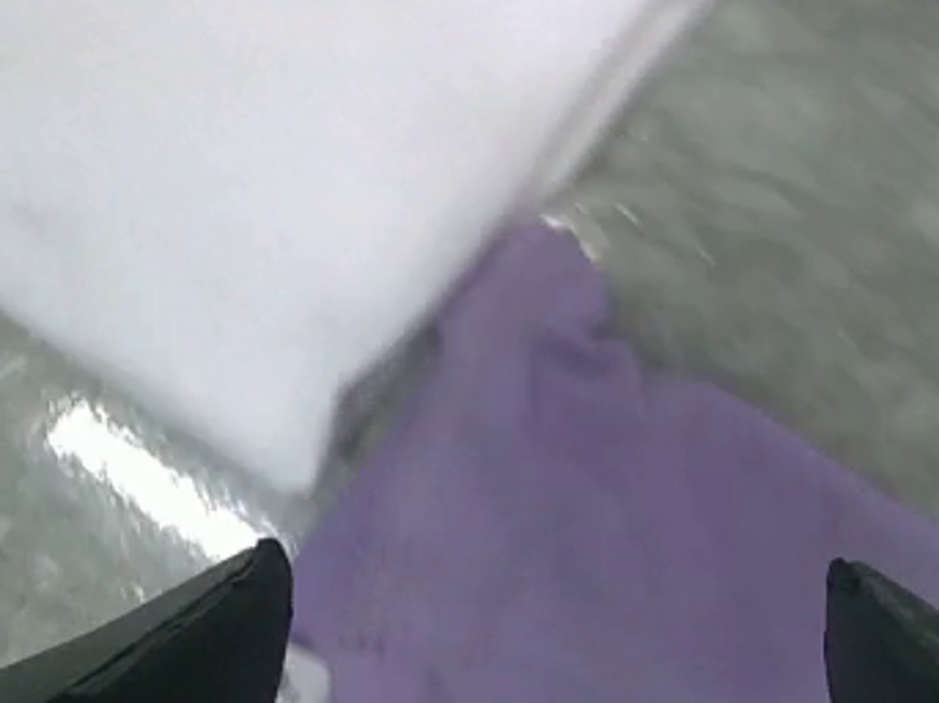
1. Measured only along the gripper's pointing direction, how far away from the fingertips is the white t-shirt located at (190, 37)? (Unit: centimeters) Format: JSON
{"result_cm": 11.3}
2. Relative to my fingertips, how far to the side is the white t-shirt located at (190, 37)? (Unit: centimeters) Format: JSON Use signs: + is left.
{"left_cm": 7.5}
